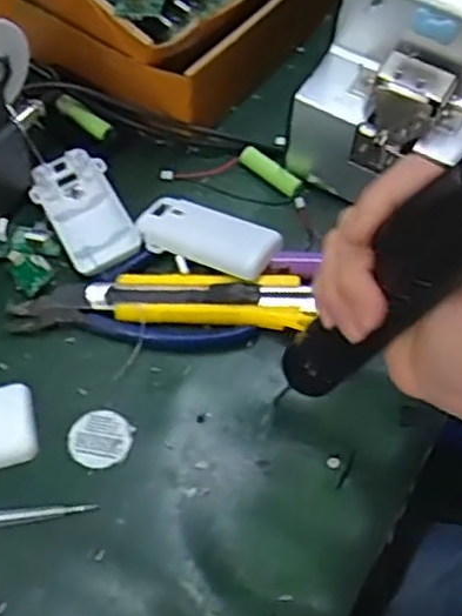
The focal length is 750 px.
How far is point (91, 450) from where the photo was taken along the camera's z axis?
17.14 inches

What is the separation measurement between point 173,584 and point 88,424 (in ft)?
0.33

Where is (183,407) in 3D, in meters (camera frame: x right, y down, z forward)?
(-0.027, 0.058, 0.451)

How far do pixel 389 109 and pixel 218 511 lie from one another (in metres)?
0.26

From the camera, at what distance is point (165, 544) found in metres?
0.41

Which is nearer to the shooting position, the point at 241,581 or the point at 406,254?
the point at 406,254

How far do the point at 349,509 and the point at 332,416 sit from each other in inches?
2.12

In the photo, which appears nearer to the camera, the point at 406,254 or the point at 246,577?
the point at 406,254

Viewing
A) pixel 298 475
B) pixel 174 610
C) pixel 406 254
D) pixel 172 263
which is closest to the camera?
pixel 406 254

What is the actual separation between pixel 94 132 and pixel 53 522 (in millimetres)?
273

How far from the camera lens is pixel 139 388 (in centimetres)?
45.7

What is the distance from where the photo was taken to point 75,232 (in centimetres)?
49.5

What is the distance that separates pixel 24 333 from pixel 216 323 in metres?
0.12

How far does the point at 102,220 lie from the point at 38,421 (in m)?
0.14

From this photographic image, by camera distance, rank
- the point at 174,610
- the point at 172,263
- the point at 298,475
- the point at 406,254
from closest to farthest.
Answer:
1. the point at 406,254
2. the point at 174,610
3. the point at 298,475
4. the point at 172,263

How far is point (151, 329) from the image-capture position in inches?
18.49

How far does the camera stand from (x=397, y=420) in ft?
1.49

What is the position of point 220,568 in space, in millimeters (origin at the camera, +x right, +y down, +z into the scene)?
(-5, 135, 406)

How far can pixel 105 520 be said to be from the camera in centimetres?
41.4

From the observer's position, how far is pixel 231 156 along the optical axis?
0.55 metres

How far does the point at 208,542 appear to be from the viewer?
0.41 metres

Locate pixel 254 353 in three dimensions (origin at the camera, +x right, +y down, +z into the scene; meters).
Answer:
(0.015, 0.028, 0.471)

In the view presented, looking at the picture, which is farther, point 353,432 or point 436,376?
point 353,432
